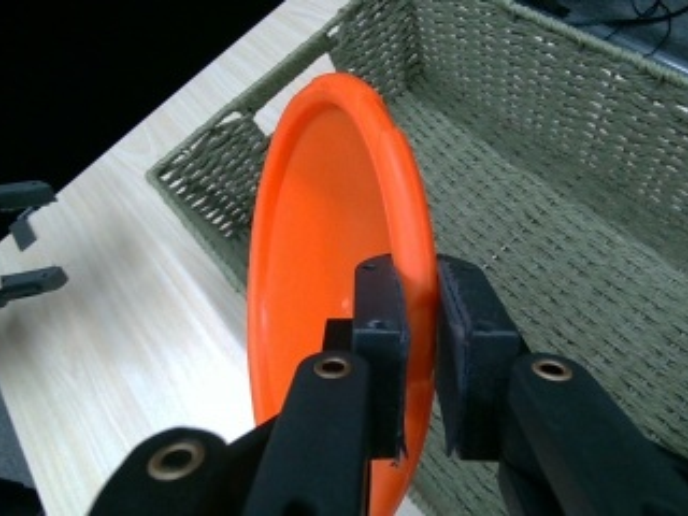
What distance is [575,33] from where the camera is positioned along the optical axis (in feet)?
0.919

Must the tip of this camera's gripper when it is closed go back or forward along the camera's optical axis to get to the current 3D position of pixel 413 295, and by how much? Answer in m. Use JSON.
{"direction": "back", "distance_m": 0.023}

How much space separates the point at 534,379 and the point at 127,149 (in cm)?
57.8

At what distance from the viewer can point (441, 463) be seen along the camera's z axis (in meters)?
0.307

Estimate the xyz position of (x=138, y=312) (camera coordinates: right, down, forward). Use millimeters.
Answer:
(-192, 52, 448)

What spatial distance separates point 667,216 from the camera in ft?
1.074

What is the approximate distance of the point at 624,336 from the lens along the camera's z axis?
0.306 meters

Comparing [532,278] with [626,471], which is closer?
[626,471]

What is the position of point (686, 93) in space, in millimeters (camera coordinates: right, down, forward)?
(190, -91, 248)

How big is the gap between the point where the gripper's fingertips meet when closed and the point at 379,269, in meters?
0.019

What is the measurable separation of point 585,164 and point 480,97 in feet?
0.361

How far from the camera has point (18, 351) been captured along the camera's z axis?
18.64 inches

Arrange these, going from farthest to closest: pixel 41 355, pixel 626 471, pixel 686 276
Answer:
1. pixel 41 355
2. pixel 686 276
3. pixel 626 471

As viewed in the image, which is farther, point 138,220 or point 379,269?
point 138,220

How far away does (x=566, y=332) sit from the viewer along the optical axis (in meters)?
0.318

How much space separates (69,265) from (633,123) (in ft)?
1.727

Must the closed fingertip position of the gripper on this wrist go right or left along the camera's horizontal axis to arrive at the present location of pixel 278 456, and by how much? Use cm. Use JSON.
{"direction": "left", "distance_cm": 2.2}

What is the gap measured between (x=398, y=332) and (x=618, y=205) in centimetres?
34.0

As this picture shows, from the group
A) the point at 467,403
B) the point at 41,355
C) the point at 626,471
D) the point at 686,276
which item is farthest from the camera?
the point at 41,355

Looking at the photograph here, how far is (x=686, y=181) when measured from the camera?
0.291 m

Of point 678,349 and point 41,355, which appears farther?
point 41,355

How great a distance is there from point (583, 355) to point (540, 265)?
7.2cm

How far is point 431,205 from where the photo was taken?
1.287ft

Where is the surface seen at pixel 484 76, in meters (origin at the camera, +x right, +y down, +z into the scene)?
(0.117, -0.151, 0.381)

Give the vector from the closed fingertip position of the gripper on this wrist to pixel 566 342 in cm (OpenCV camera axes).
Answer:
(14.0, 5.2, 20.4)

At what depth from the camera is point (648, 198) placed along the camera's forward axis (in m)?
0.330
